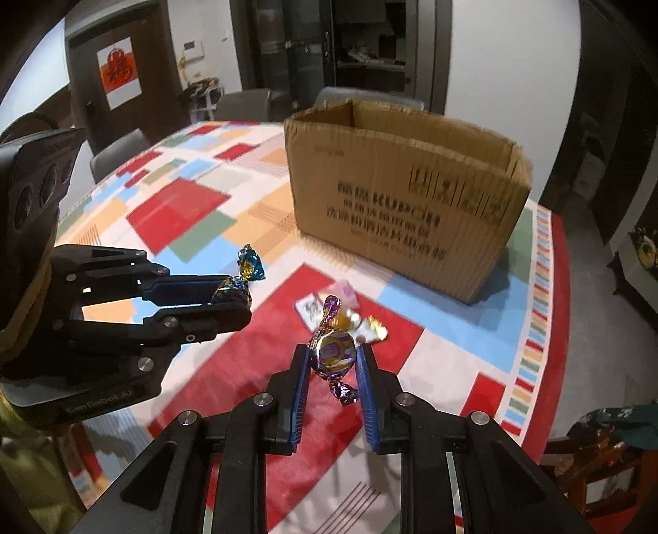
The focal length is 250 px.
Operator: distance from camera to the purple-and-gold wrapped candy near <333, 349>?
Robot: Maybe 4.6 in.
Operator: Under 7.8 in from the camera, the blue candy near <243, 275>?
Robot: yes
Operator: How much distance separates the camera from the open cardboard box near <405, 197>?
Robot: It's 8.0 in away.
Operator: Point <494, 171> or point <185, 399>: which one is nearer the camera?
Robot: Point <494, 171>, by the look of it.
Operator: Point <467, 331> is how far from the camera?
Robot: It's about 9.3 in away.
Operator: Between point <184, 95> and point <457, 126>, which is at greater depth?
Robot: The more distant is point <184, 95>.
